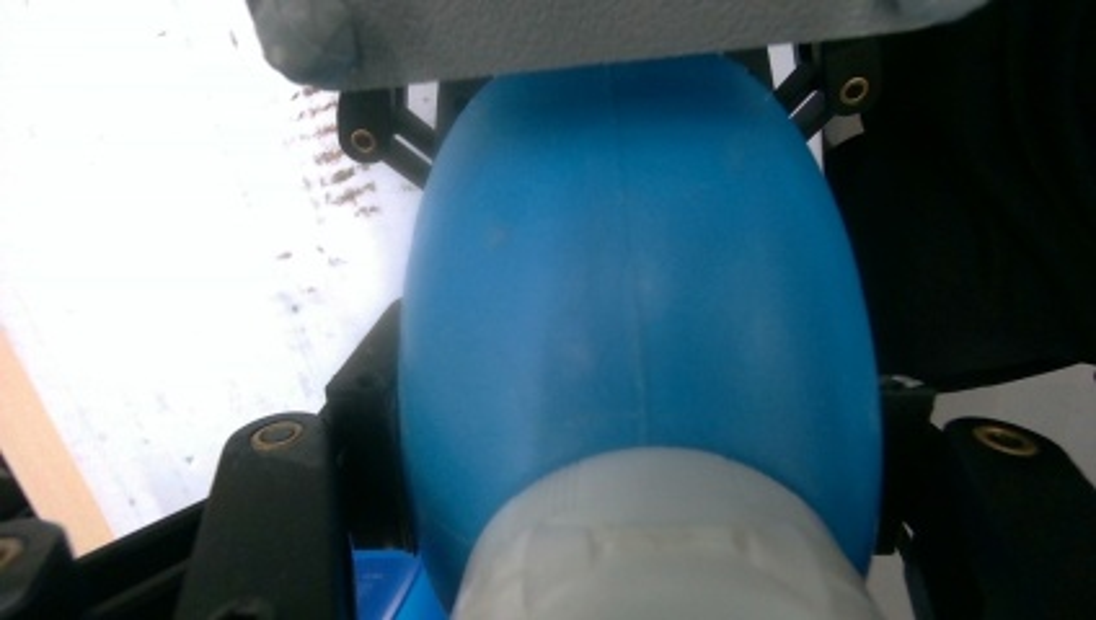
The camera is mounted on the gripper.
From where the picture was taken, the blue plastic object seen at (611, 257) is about 8.2 cm away.
